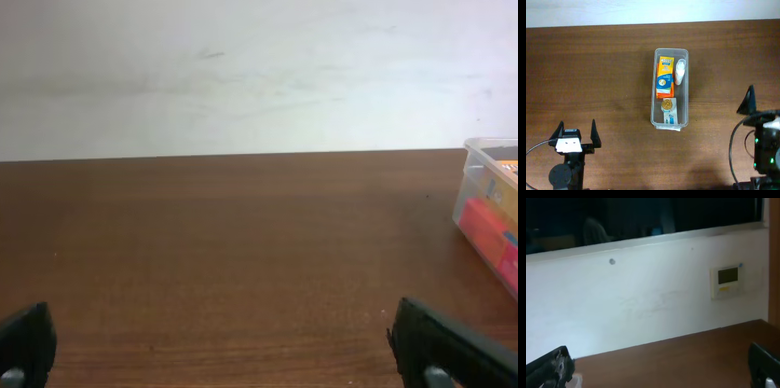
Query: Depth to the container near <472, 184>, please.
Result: Around 40.6 centimetres
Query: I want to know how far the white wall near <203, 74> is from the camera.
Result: Around 57.0 centimetres
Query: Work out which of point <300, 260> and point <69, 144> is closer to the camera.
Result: Point <300, 260>
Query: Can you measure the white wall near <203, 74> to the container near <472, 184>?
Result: Around 41.0 centimetres
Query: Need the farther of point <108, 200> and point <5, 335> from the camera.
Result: Point <108, 200>
